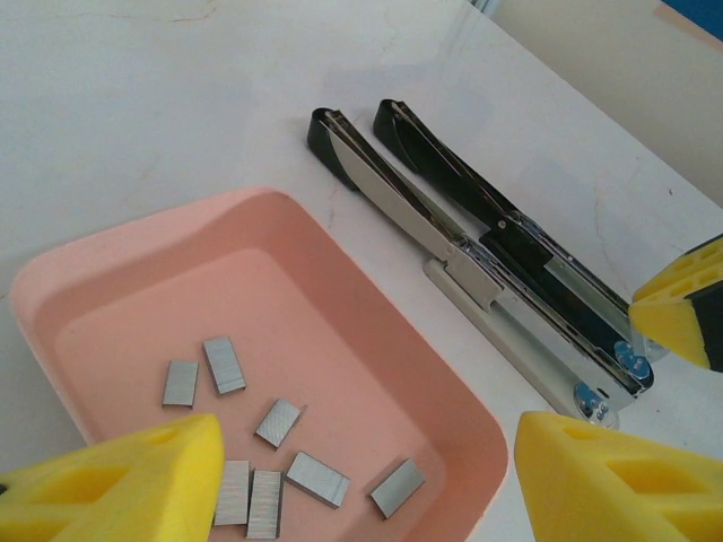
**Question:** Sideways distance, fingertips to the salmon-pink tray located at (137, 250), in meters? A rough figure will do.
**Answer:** left by 0.10 meters

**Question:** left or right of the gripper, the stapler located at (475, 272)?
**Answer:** right

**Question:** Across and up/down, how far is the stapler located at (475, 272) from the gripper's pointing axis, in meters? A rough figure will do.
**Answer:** right by 0.07 meters and down by 0.05 meters

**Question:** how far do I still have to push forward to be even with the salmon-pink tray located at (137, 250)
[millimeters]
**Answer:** 112 millimeters

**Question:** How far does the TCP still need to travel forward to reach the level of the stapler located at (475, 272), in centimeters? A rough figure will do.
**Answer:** 18 centimeters

